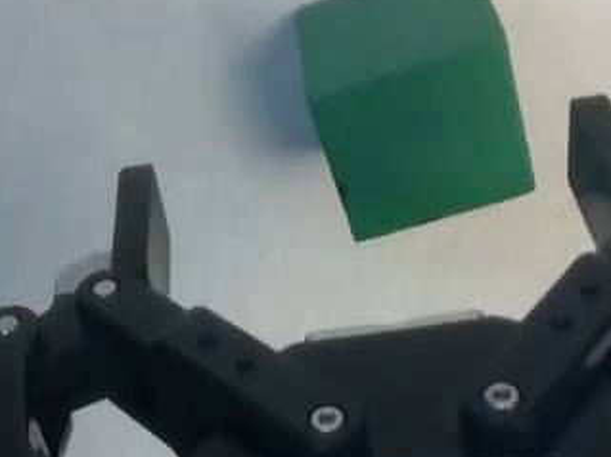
[request] Let me know the depth of the point at (58, 232).
[A] 14.6 in
[B] 23.8 in
[reply] A
[request] How far from the camera would you say the point at (322, 211) is?
[A] 14.7 in
[B] 23.6 in
[reply] A
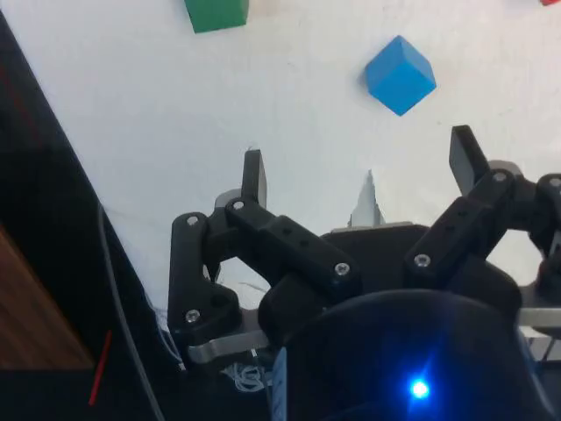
[request] Let me know the depth of the blue block at (399, 75).
[A] 31.4 in
[B] 8.9 in
[C] 20.6 in
[D] 13.6 in
[reply] C
[request] How far from the camera would you say the point at (330, 132) is?
[A] 134.9 in
[B] 44.0 in
[C] 25.1 in
[D] 77.0 in
[reply] C
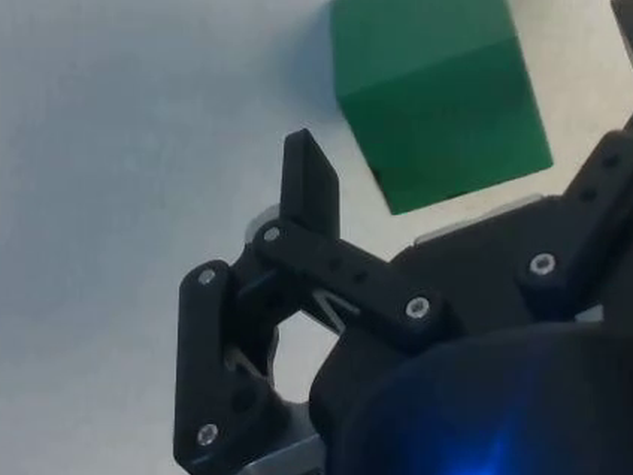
[request] Let me know the depth of the green block at (438, 76).
[A] 9.0 in
[B] 6.4 in
[reply] A
[request] How far from the camera would you say the point at (487, 91) is?
[A] 9.1 in
[B] 18.3 in
[reply] A
